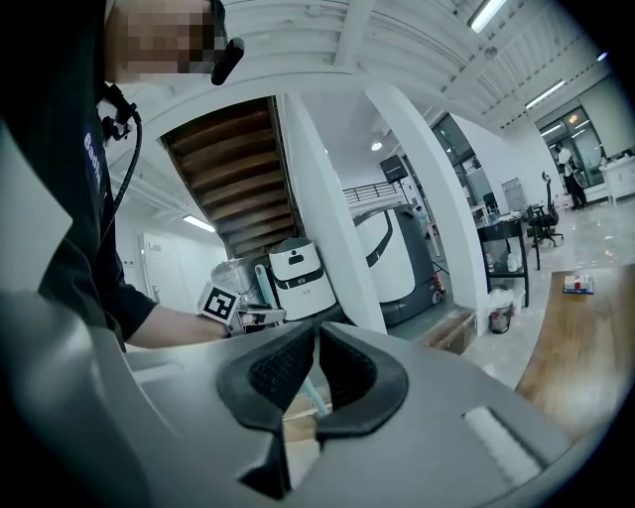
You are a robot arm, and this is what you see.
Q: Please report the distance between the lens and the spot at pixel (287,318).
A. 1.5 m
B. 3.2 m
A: A
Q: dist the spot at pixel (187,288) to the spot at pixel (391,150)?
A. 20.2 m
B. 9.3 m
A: B
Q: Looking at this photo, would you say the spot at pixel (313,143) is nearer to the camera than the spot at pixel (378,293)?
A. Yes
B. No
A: A
